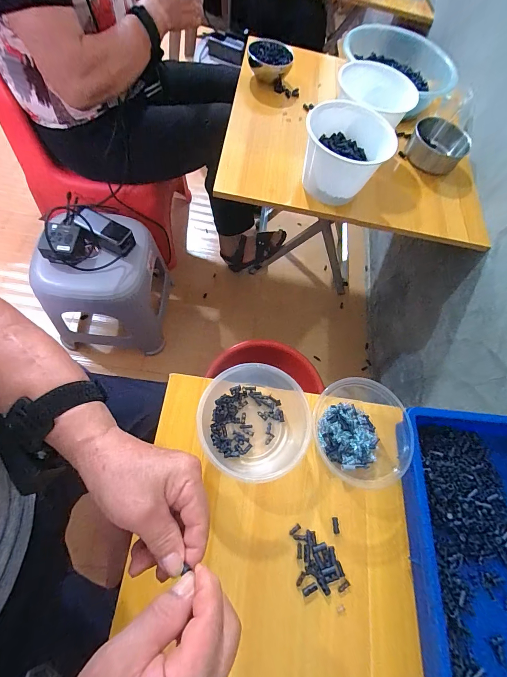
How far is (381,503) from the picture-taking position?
421 mm

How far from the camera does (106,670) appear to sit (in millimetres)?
178

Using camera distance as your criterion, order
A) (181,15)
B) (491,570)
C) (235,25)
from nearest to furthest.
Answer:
(491,570) → (181,15) → (235,25)

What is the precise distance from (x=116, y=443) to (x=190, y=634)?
0.134 metres

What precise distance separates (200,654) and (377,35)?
119.1 cm

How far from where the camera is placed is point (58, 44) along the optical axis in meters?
0.560

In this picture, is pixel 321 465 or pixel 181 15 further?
pixel 181 15

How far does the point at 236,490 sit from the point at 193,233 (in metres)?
1.049

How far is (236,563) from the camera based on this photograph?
371mm

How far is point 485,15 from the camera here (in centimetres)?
86.2

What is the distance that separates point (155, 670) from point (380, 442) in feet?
1.230

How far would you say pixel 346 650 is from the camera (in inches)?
13.96

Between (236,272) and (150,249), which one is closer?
(150,249)

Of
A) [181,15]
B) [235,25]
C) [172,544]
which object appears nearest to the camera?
[172,544]

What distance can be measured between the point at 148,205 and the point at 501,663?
3.760 feet

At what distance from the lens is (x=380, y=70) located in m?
0.662

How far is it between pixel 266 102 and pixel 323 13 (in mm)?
776

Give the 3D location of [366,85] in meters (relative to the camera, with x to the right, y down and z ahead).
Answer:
(0.251, -0.563, 0.685)

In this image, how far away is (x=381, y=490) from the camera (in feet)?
1.397

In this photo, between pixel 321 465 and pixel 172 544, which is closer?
pixel 172 544

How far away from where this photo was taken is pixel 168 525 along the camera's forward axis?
0.779 feet

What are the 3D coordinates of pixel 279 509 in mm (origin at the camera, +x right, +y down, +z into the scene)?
(34, 223, 402)

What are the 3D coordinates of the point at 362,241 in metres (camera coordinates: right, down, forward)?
(0.452, -0.400, 1.268)
